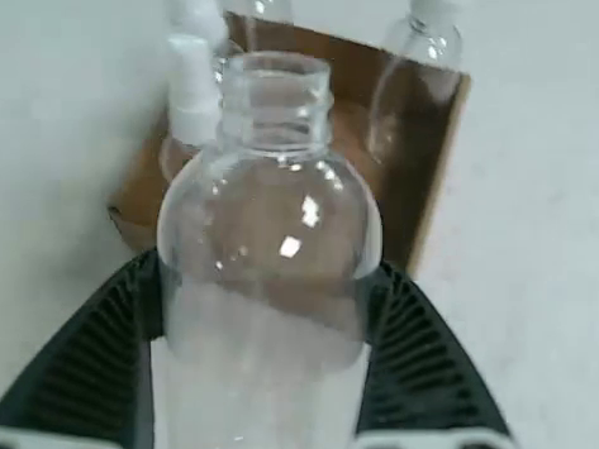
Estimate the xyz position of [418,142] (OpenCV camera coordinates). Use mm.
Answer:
(71, -49, 343)

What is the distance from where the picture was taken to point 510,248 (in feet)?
1.137

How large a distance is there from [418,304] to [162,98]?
0.324 m

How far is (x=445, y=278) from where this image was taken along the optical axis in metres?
0.336

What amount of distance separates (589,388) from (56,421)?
298mm

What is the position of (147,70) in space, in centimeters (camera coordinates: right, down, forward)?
(-11.1, -11.3, 40.8)

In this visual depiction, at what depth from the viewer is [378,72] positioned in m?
0.353

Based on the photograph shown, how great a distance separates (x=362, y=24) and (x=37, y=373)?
40.1 cm

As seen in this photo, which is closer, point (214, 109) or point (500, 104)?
point (214, 109)

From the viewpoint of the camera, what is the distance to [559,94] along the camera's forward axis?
40.8 cm

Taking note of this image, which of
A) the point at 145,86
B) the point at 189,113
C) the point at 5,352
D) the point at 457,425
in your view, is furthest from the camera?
the point at 145,86

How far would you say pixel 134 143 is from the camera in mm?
376

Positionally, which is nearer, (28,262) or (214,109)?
(214,109)

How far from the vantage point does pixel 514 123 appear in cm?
39.4

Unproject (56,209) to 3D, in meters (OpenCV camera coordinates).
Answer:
(-0.151, -0.009, 0.350)

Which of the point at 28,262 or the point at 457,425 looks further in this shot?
the point at 28,262

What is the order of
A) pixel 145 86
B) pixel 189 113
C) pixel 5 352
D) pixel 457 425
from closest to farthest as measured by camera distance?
pixel 457 425
pixel 189 113
pixel 5 352
pixel 145 86

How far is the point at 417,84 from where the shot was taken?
0.993 ft

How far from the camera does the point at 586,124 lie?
1.299 ft

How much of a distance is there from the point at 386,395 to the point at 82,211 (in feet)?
0.977

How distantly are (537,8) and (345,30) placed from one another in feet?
0.509

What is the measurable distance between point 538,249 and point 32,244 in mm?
302

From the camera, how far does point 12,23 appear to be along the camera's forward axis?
1.407ft
